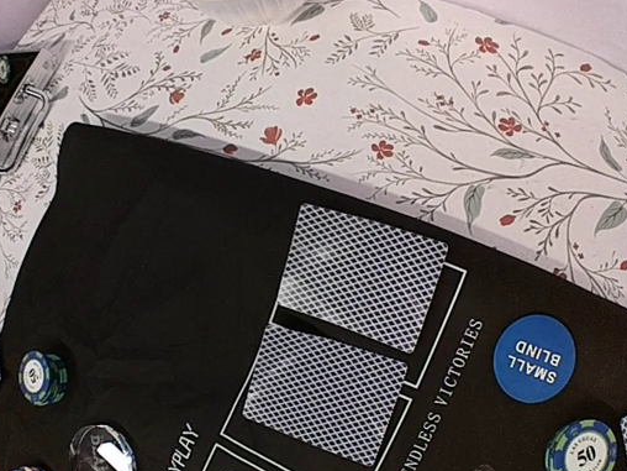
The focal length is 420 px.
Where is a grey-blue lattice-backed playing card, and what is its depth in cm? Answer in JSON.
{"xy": [320, 391], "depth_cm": 23.7}
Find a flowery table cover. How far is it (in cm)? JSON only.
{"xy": [435, 110], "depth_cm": 25.7}
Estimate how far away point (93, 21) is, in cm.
41.2
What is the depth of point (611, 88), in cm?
21.8
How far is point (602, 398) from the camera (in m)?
0.182
